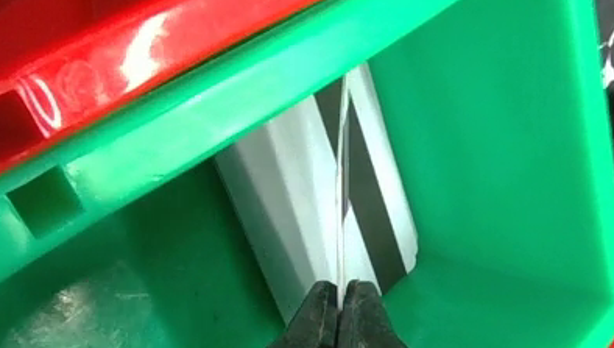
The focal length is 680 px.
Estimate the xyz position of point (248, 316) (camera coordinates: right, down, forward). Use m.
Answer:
(-0.017, 0.041, 0.198)

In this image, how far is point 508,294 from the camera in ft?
0.644

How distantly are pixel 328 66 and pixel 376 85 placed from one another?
0.330ft

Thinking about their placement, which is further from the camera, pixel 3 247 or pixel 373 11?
pixel 373 11

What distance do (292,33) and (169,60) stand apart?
0.020m

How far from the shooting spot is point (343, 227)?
204mm

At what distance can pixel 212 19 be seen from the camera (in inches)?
3.78

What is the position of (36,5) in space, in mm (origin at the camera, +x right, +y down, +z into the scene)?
(-47, -29, 125)

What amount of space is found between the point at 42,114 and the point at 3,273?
0.064 ft

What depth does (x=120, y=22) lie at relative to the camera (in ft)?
0.291

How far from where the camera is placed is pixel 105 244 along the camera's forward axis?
169 millimetres

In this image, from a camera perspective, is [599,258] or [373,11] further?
[599,258]

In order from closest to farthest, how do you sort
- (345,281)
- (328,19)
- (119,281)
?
1. (328,19)
2. (119,281)
3. (345,281)

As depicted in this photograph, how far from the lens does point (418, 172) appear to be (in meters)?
0.212

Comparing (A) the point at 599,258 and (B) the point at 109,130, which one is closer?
(B) the point at 109,130

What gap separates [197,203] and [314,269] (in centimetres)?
3.6

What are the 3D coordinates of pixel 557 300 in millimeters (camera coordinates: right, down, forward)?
(72, 36, 187)

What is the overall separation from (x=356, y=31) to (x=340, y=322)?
49 millimetres

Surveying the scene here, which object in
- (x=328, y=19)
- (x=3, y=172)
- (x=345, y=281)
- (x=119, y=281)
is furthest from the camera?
(x=345, y=281)

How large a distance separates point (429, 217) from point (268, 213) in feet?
0.207

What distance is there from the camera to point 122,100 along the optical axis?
9.0 cm

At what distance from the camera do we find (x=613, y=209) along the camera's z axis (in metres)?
0.169

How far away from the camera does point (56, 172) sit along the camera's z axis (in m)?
0.086
